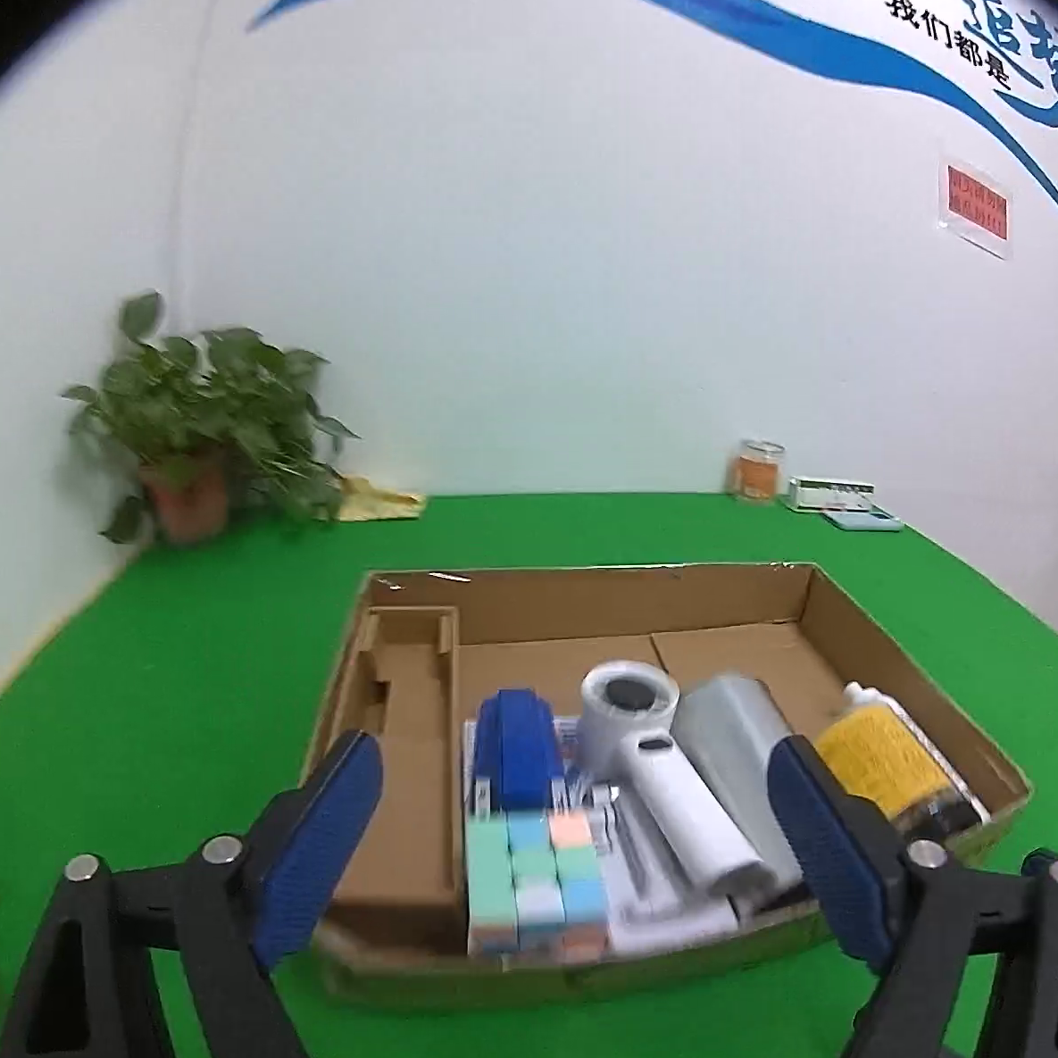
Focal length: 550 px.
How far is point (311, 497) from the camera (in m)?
0.725
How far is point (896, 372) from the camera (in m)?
0.885
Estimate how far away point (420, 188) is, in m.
0.630
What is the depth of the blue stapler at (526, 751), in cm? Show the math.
Actual size ≈ 4.9 cm
Opposite edges: (473, 751), (561, 751)
Size in the image = 561 − 473 = 88 px
Depth = focal length × actual size ÷ size in the image = 550 × 4.9 ÷ 88 = 30.6 cm
